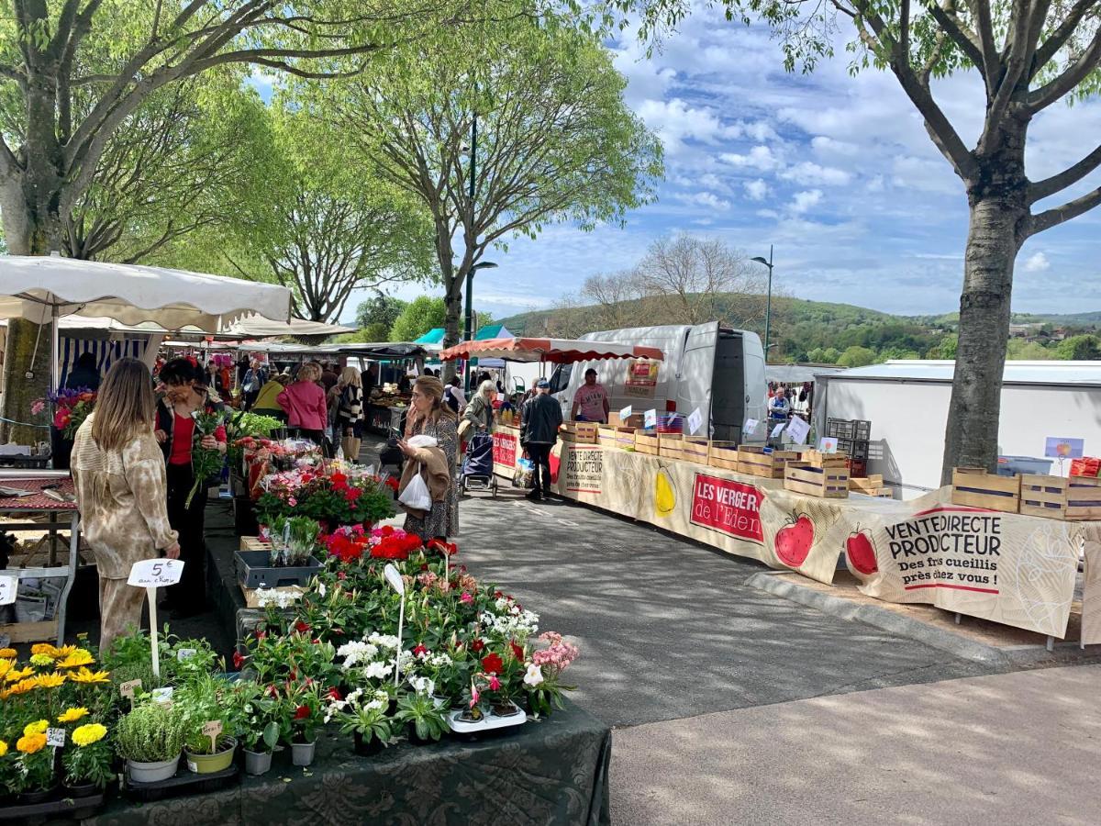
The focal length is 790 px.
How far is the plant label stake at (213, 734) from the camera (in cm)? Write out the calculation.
Edge pixels: (221, 720), (211, 753)
Real size ≈ 9.9 cm
Size in the image = √((221 − 211)² + (753 − 720)²) = 34 px
Distance from the camera = focal length × real size ÷ size in the image = 790 × 9.9 ÷ 34 = 230.0 cm
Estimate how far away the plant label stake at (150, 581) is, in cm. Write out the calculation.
Edge pixels: (179, 559), (153, 676)
Real size ≈ 39.7 cm
Size in the image = √((179 − 153)² + (676 − 559)²) = 120 px
Distance from the camera = focal length × real size ÷ size in the image = 790 × 39.7 ÷ 120 = 261.4 cm
